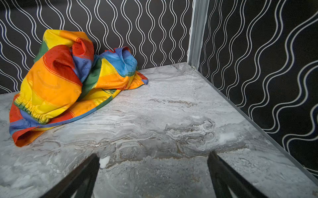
[request] I need to point straight at the jacket at <65, 82>. How much left/right, how much up/down (mm)?
[reply] left 180, then up 8
[request] Tool tip moves 100 mm along its heading. Still short of the jacket at <65, 82> afterwards?
[reply] yes
